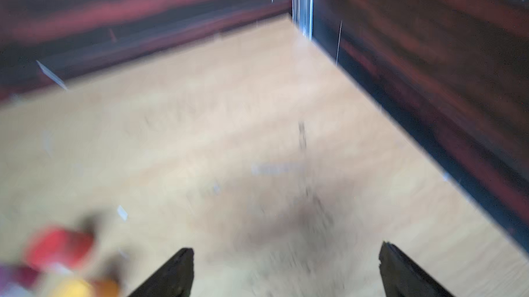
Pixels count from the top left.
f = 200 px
gap between jaw tips and the paint jar near (x=60, y=247), in millimetres? Tell me briefly.
Answer: About 224 millimetres.
